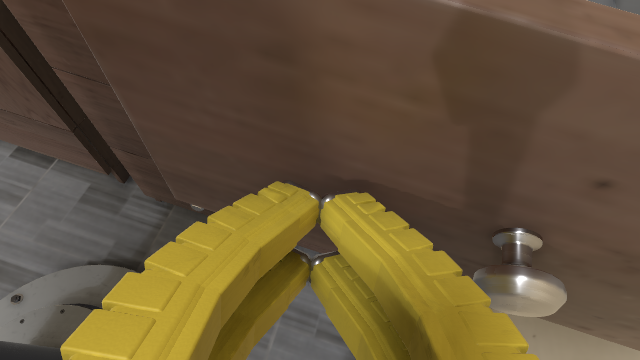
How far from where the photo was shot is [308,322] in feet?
2.969

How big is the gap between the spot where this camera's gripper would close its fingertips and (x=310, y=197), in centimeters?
2.3

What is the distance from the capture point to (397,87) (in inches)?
4.12

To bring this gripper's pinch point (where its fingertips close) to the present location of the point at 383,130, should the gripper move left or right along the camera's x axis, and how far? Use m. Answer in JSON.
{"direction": "right", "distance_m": 0.025}

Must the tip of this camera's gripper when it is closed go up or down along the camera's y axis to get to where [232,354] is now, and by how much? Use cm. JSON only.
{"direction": "down", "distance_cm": 2.7}

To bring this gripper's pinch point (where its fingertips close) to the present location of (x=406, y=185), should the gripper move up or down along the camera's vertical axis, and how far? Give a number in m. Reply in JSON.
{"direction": "up", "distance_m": 0.021}

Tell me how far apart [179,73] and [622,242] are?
18.4cm

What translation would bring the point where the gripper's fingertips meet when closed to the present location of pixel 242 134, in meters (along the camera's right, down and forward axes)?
(-0.032, -0.043, 0.006)

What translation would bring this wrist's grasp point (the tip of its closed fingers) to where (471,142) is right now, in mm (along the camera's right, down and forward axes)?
(53, -36, -30)

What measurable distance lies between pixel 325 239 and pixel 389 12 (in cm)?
16.3

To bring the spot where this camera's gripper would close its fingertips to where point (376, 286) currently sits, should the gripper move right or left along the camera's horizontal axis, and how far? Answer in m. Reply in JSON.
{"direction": "right", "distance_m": 0.019}

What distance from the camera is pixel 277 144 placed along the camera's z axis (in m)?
0.149

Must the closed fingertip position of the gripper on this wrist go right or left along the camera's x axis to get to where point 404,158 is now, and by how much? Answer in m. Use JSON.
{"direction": "right", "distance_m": 0.035}

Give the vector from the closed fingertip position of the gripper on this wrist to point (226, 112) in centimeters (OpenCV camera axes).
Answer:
(-3.6, -5.1, -0.4)

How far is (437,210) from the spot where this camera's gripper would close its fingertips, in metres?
0.057

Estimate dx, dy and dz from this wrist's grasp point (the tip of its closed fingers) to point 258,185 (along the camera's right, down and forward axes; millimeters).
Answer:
(-31, -20, 43)

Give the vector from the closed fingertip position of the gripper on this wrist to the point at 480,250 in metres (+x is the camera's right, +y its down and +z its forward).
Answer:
(0.084, 0.013, 0.031)

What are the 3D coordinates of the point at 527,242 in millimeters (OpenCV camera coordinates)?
(90, 27, 148)

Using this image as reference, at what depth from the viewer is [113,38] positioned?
123 mm

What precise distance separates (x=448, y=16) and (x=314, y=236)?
6.60 inches
